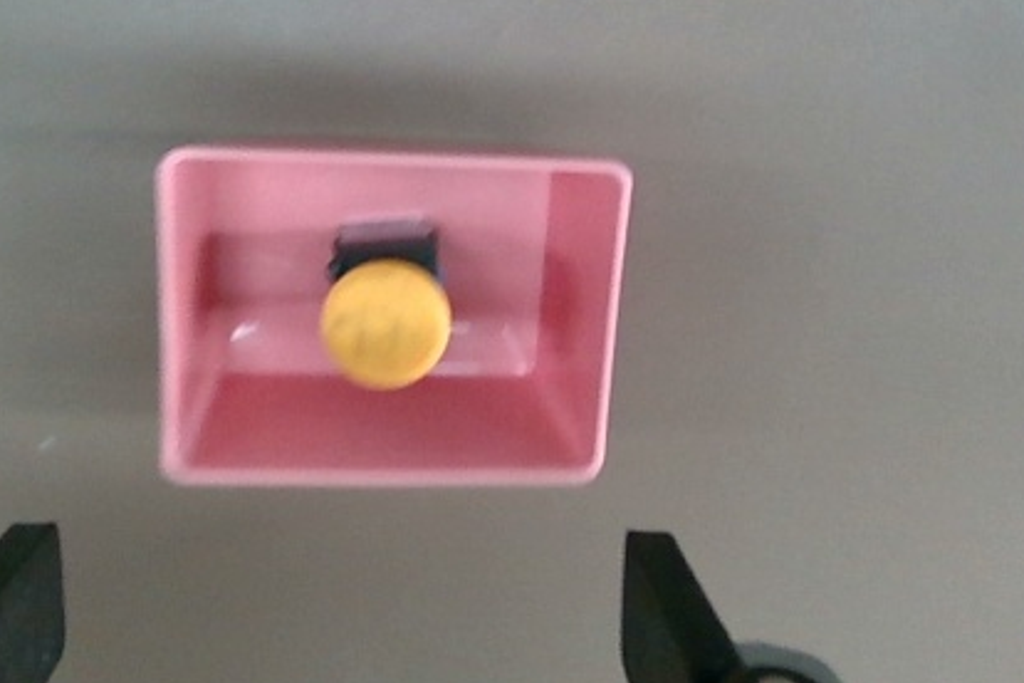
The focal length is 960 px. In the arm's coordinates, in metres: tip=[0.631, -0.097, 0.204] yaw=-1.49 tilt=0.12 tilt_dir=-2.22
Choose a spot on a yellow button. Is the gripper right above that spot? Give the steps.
Yellow button: at (389, 313)
Spot straight below the gripper: (335, 324)
Offset right in the image ≈ 0.015 m
Offset up in the image ≈ 0.004 m
Image right, in the arm's axes = (cos(yaw), sin(yaw)) = (cos(-1.49), sin(-1.49)) = (0.081, -0.997)
Image up, in the arm's axes = (-sin(yaw), cos(yaw)) = (0.997, 0.081)
Move = offset right × image right + offset up × image up = 0.015 × (0.081, -0.997) + 0.004 × (0.997, 0.081) = (0.005, -0.015) m
Goal = tip + move = (0.631, -0.097) + (0.005, -0.015) = (0.636, -0.112) m
Distance to move = √(0.005² + (-0.015)²) = 0.016 m
Lined up (within 0.02 m)? 0.016 < 0.02, so yes
